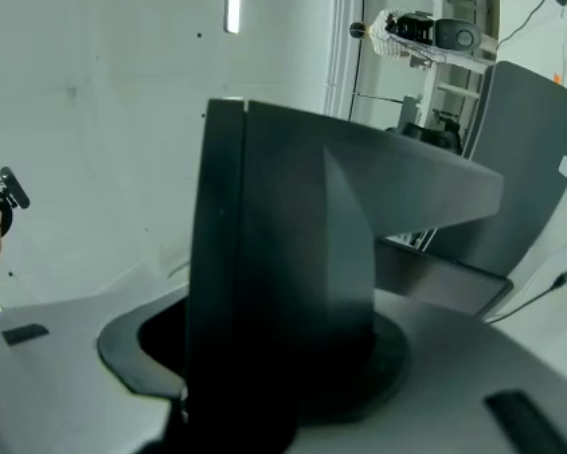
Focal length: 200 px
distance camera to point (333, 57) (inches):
81
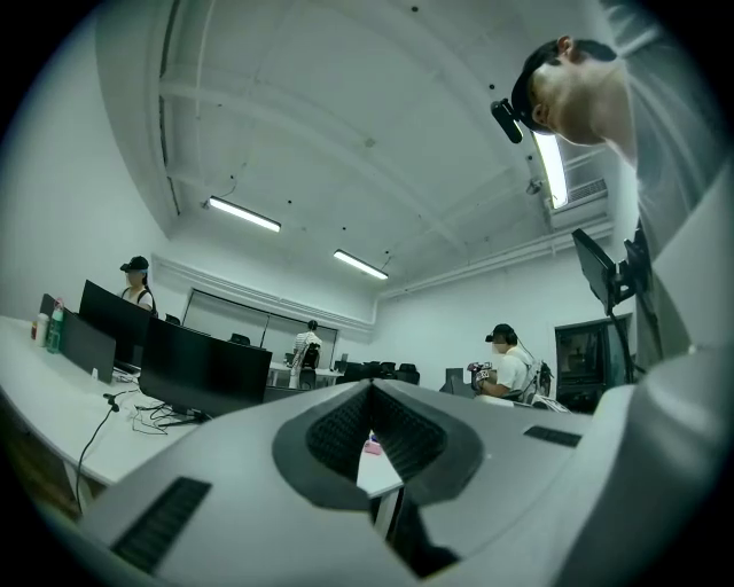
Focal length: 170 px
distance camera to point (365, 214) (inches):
109
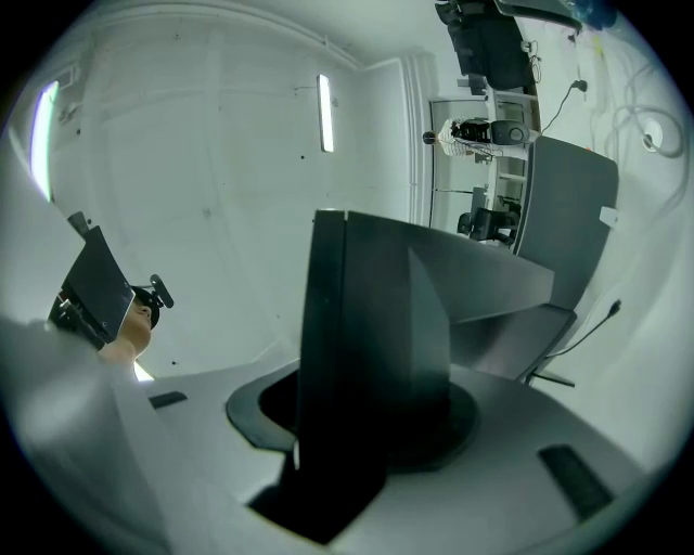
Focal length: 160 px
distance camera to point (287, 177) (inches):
85
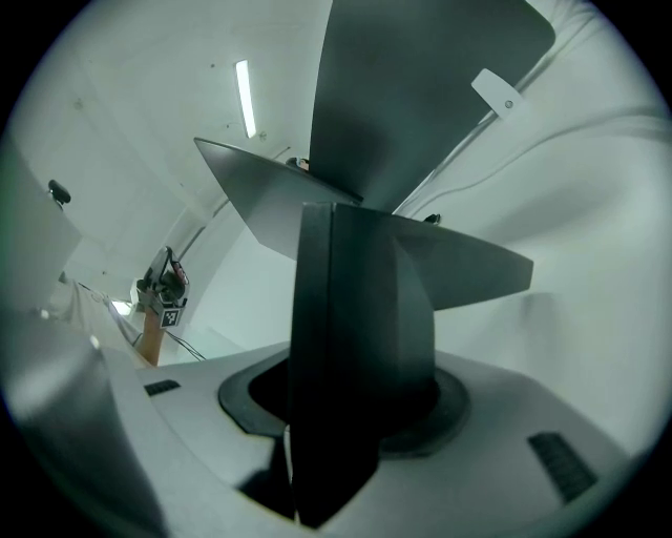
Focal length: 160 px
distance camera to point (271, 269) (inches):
100
